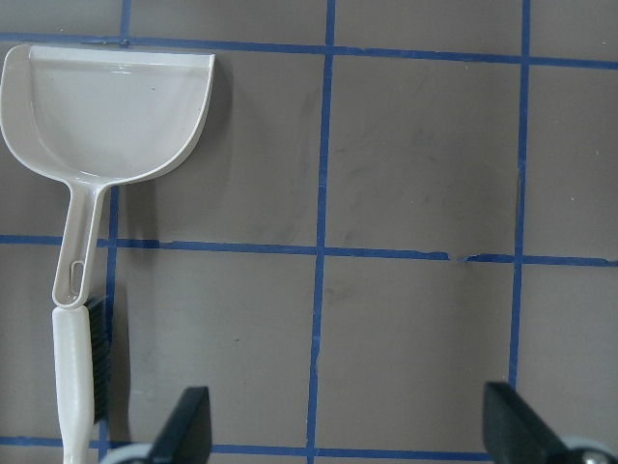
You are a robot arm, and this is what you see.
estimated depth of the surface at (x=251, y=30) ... 53.0 centimeters
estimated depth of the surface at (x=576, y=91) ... 53.7 centimeters
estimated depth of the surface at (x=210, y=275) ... 52.8 centimeters
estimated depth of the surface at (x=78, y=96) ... 52.5 centimeters
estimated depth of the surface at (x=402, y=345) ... 53.2 centimeters
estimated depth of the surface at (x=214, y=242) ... 52.8 centimeters
